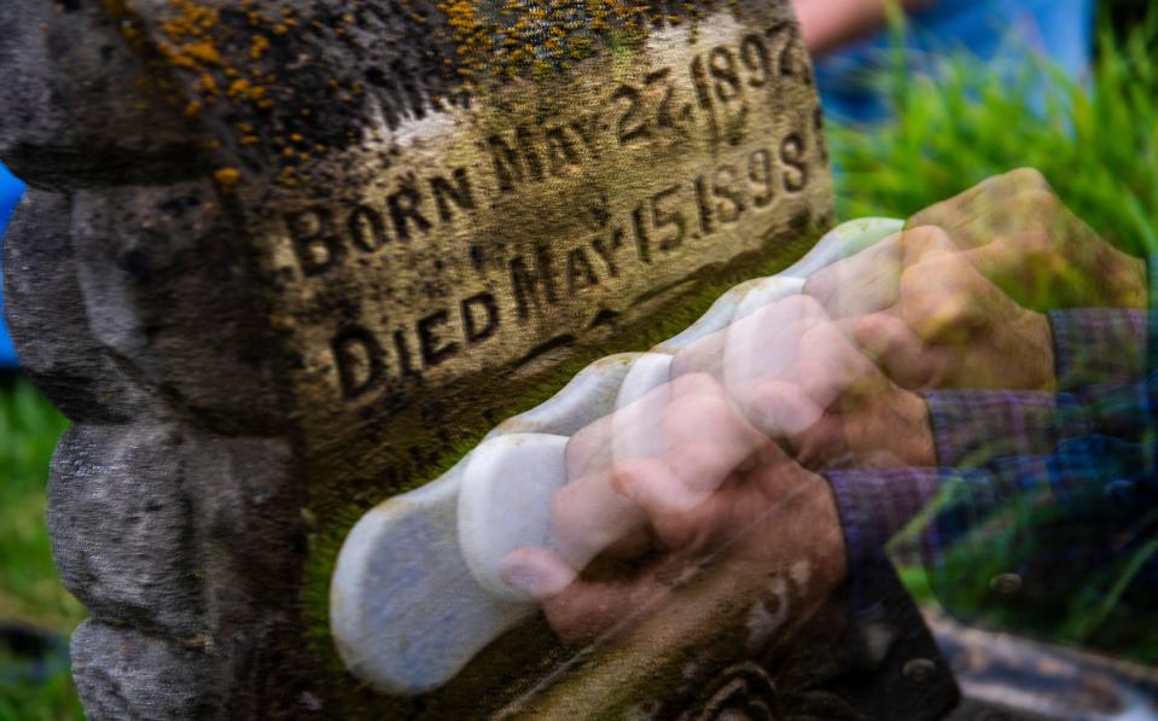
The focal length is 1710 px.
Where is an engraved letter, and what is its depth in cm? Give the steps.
Location: (533, 283)
Opposite edges: (525, 318), (540, 246)
Size in the image = √((540 − 525)² + (318 − 246)²) = 74 px
Real size ≈ 2.6 cm
Depth = focal length × real size ÷ size in the image = 1710 × 2.6 ÷ 74 = 60.1 cm
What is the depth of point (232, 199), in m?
0.530
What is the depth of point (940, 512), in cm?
66.3
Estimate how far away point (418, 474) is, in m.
0.589
